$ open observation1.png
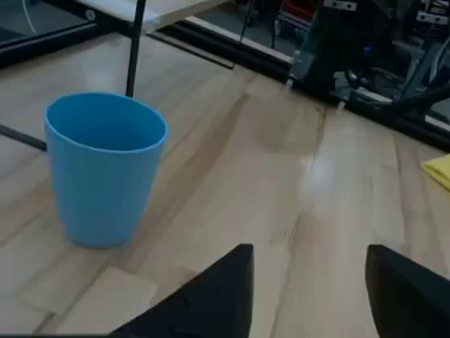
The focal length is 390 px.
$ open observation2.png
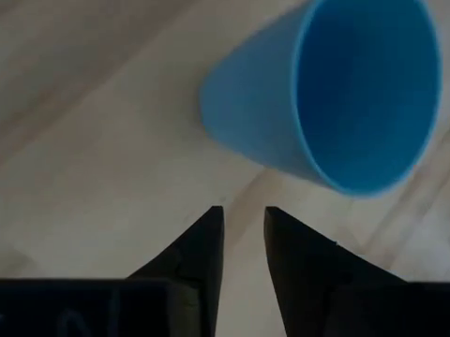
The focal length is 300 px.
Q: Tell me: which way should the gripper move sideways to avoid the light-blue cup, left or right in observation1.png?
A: right
